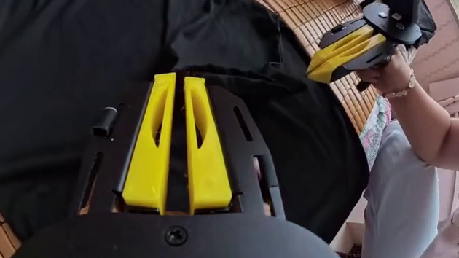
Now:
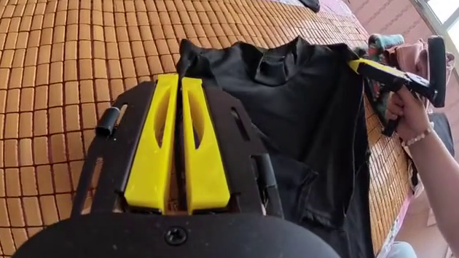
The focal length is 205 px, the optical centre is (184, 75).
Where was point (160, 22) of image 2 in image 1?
out of view
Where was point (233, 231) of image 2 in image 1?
on the gripper
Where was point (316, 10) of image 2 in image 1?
out of view
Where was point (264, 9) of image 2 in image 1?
out of view
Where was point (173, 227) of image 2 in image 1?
on the gripper
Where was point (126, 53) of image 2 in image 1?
out of view
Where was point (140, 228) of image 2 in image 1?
on the gripper
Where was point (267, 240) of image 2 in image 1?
on the gripper
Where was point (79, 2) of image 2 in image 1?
out of view
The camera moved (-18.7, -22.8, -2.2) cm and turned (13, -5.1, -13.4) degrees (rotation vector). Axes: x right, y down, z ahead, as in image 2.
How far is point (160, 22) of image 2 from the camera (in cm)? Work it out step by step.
Same point in image 1: out of view, so can't triangulate
Depth: about 44.7 cm
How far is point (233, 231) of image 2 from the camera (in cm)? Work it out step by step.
Same point in image 1: it moves with the camera, so can't triangulate
Depth: about 4.7 cm
